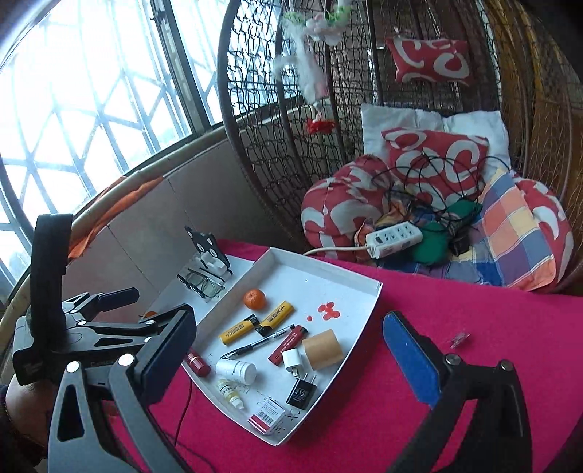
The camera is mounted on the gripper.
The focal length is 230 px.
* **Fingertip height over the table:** 24.1 centimetres
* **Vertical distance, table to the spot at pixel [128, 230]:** 19.6 centimetres
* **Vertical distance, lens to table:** 35.0 centimetres
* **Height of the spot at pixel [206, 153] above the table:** 23.6 centimetres
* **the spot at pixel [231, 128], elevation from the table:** 29.3 centimetres
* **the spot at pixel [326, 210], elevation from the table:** 7.7 centimetres
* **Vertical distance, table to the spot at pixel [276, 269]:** 0.0 centimetres
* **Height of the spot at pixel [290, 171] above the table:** 11.4 centimetres
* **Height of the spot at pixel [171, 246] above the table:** 8.1 centimetres
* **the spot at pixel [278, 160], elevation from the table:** 15.8 centimetres
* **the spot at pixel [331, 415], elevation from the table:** 0.0 centimetres
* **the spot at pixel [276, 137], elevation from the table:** 21.3 centimetres
